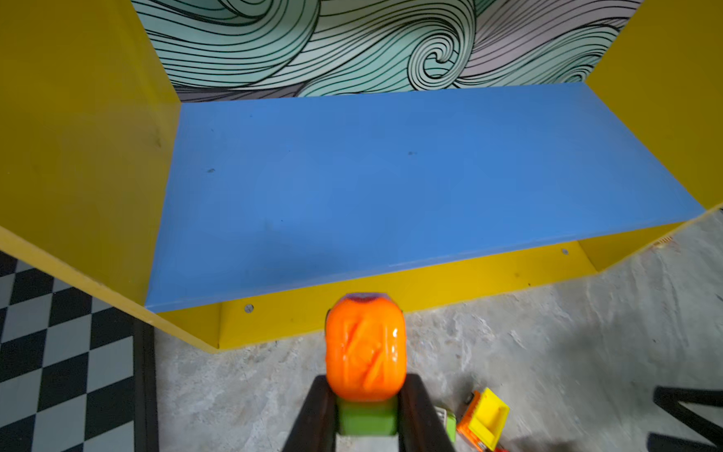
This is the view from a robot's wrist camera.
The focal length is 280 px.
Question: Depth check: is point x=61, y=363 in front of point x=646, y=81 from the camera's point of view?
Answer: yes

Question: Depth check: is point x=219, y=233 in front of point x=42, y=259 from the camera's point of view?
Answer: no

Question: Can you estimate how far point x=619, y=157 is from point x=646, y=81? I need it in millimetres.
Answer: The distance is about 84 millimeters.

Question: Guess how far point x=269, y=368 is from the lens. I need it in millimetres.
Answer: Roughly 296 millimeters.

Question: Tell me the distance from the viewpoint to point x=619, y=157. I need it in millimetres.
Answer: Estimated at 289 millimeters.

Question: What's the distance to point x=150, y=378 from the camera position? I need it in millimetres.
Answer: Approximately 274 millimeters.

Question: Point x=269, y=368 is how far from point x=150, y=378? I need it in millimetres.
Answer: About 111 millimeters apart.

